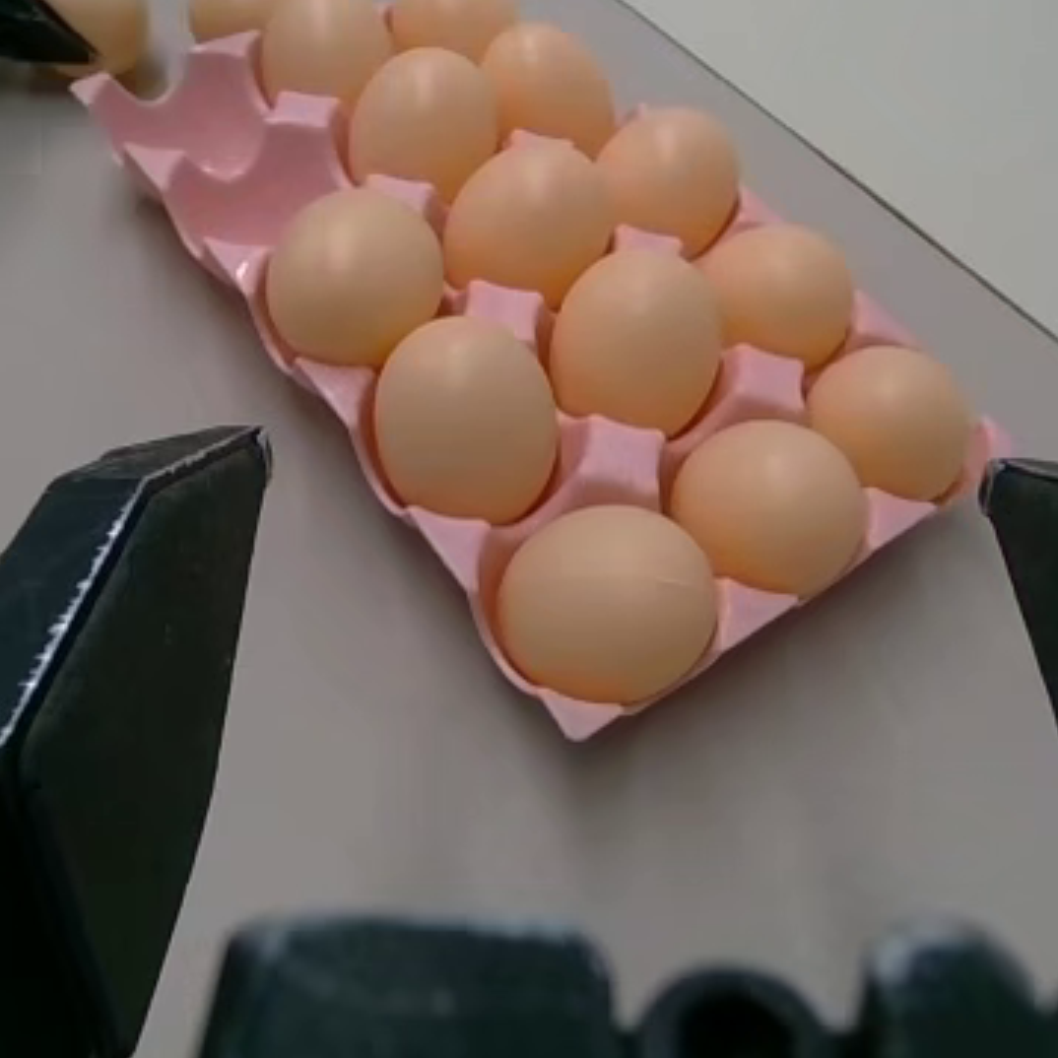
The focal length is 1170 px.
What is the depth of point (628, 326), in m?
0.265
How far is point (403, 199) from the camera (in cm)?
30.0
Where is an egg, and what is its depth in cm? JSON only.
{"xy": [610, 595], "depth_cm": 22.0}
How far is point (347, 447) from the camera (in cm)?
29.2
